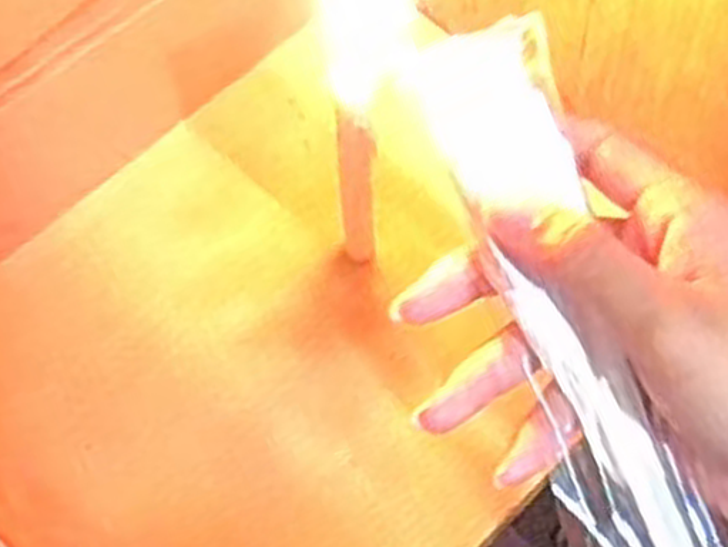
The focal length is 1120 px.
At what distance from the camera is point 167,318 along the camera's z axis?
0.456 meters

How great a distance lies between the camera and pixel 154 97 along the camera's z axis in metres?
0.484

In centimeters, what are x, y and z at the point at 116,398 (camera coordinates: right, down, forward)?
(-9.4, 4.8, 43.6)

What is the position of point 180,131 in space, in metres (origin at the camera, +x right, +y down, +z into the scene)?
(-0.079, -0.061, 0.499)

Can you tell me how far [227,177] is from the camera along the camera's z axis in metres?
0.487

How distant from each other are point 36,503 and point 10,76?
156 mm

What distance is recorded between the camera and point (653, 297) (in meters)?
0.281

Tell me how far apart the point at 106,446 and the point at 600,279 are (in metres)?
0.220

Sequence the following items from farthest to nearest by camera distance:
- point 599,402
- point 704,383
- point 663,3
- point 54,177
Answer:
1. point 54,177
2. point 663,3
3. point 599,402
4. point 704,383

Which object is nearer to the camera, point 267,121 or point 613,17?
point 613,17

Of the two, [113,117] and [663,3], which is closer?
[663,3]

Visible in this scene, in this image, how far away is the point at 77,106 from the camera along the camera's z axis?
45.7 centimetres

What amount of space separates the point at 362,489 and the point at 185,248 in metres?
0.128

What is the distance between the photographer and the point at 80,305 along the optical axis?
0.457 metres

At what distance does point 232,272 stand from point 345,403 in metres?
0.076

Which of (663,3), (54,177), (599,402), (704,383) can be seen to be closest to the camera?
(704,383)

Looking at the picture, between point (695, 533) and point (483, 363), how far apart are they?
0.077 meters

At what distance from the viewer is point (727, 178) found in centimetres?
43.5

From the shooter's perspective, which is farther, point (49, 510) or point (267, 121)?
point (267, 121)

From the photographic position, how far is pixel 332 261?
0.461 metres

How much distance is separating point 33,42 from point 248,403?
154 millimetres

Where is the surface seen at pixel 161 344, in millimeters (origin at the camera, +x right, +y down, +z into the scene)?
(-79, 28, 449)

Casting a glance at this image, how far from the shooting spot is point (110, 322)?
0.454 meters
